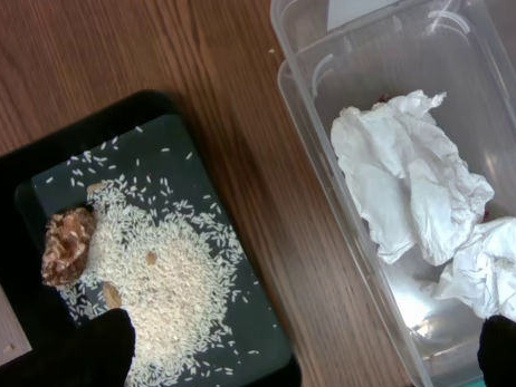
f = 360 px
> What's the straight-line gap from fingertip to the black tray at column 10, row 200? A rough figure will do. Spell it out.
three hundred thirty-nine millimetres
